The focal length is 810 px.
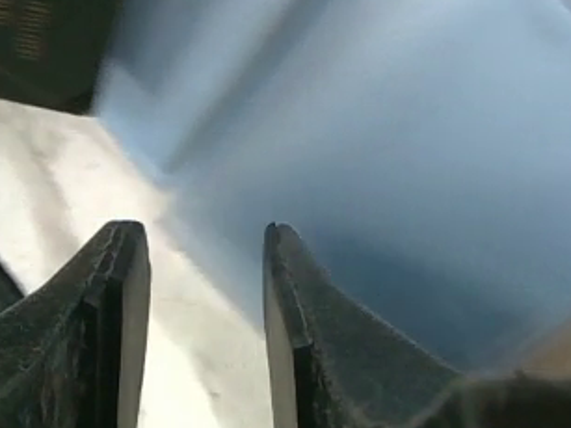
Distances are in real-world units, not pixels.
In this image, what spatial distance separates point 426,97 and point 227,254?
6.2 centimetres

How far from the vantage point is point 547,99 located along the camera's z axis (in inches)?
4.83

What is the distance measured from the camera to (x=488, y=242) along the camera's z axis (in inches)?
5.30

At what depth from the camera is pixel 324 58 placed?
0.144m

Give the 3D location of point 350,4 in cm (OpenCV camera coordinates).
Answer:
(1.1, -3.6, 13.8)

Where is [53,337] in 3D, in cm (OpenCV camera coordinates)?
(-2.6, 1.4, 8.9)

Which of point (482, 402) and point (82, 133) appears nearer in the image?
point (482, 402)

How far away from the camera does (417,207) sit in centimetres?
14.1

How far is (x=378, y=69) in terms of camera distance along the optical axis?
0.138m

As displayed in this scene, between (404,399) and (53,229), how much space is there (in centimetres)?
16.7

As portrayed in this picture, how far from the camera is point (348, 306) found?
101 mm

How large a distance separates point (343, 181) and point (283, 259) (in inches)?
1.31

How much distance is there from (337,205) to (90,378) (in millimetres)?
68

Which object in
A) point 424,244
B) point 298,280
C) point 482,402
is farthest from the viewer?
point 424,244

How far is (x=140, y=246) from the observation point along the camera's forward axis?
0.139m

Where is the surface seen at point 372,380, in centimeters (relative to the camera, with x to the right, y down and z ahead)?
(0.8, 1.5, 7.8)

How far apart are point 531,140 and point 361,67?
0.031 m

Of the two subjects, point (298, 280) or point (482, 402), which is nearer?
point (482, 402)

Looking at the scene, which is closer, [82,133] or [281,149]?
[281,149]

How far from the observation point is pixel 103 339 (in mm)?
103

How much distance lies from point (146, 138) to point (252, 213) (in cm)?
3.1

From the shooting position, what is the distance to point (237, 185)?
165mm

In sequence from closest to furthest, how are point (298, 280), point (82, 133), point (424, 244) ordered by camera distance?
point (298, 280) → point (424, 244) → point (82, 133)
